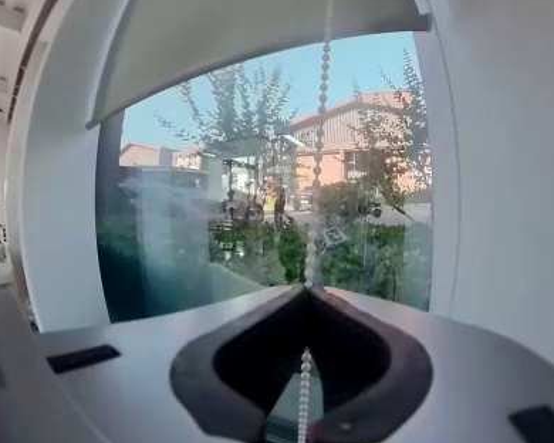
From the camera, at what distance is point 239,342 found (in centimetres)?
7.3

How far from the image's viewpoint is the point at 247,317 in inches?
3.29

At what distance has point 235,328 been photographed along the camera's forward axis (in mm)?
77

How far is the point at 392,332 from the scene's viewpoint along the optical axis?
0.212ft

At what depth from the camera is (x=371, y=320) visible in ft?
0.243
